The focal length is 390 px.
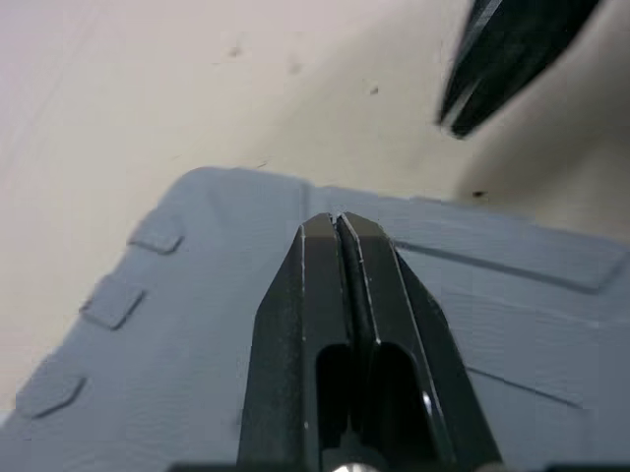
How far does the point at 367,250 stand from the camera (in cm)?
7.1

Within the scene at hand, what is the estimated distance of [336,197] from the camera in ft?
0.42

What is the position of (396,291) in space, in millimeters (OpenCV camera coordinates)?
(14, 9, 64)

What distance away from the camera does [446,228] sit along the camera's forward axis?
0.10 m

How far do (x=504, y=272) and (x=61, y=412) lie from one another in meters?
0.12

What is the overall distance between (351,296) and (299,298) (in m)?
0.01

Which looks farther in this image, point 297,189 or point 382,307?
point 297,189

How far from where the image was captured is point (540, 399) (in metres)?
0.07

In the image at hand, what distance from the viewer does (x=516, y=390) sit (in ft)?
0.25

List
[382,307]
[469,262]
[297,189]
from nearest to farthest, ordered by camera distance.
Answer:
[382,307], [469,262], [297,189]

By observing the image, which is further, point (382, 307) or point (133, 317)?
point (133, 317)

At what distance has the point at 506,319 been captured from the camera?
0.279 feet

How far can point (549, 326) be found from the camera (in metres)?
0.08

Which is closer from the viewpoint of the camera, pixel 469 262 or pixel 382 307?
pixel 382 307

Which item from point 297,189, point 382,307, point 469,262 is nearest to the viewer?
point 382,307

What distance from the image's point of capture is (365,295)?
2.56 inches

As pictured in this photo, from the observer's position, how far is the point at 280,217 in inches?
4.53

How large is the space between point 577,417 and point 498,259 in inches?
1.47

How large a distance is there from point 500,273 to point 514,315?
0.036 ft

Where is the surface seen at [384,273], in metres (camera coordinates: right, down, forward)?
(0.012, 0.007, 0.067)

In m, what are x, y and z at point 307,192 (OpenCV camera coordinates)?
(-0.003, -0.015, 0.132)

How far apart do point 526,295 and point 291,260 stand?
5.6 cm

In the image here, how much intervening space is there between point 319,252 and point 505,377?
0.155 ft
